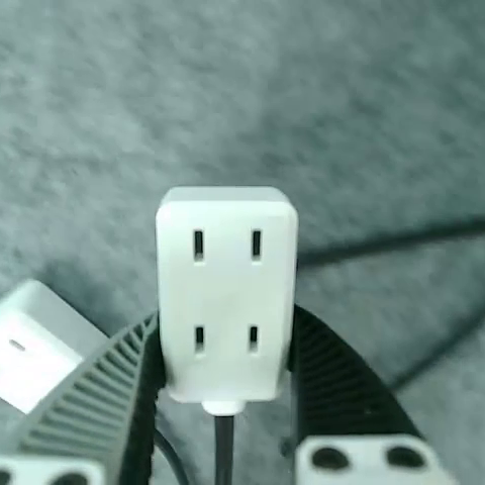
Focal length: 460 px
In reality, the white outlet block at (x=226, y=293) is 3 cm wide.
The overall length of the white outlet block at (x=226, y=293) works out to 6 cm.
